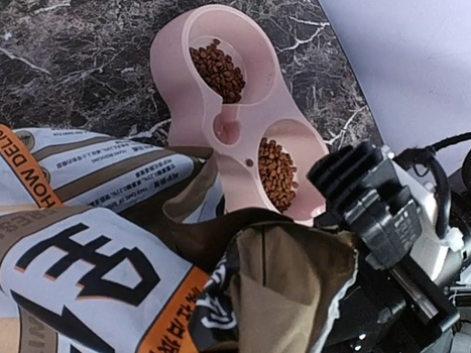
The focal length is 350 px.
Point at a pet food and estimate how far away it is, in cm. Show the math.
Pixel: (218, 69)
Opposite edges: (200, 47), (240, 97)
Apparent size = sqrt((240 - 200)^2 + (97 - 47)^2) = 64 px
True size ≈ 7.8 cm
Distance from the camera = focal length * true size / apparent size = 350 * 7.8 / 64 = 42.7 cm
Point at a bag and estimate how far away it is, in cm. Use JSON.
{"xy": [76, 257], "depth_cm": 11.0}
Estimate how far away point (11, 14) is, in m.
0.28
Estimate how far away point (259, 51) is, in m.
0.43
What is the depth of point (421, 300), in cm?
13.7
